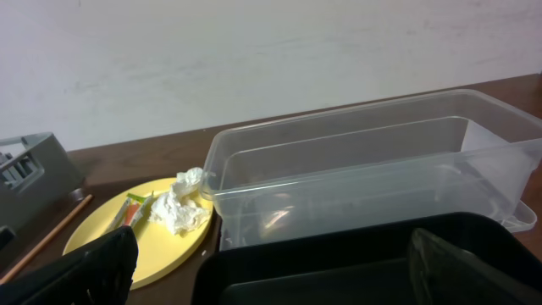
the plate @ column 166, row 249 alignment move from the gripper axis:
121 millimeters to the left, 168 millimeters down
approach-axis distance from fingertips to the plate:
172 millimeters
